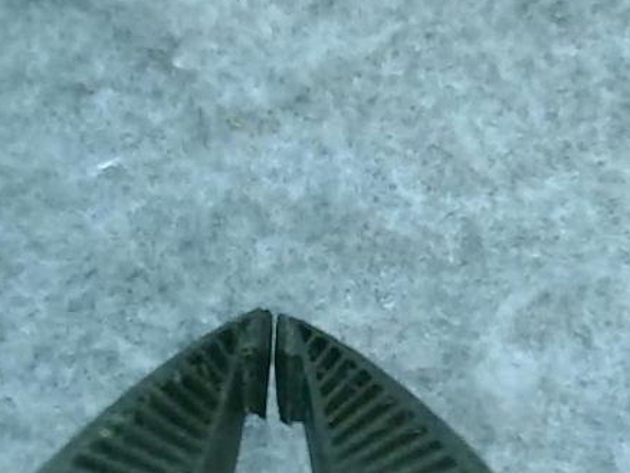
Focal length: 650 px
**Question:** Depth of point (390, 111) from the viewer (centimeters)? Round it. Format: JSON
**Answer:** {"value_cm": 14}

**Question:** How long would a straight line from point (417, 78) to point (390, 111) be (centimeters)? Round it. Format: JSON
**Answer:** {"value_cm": 1}

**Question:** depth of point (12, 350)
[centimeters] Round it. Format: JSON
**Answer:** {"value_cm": 14}

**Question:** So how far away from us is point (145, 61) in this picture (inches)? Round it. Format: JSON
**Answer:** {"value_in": 6}

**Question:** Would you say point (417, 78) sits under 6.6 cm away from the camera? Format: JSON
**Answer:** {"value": false}

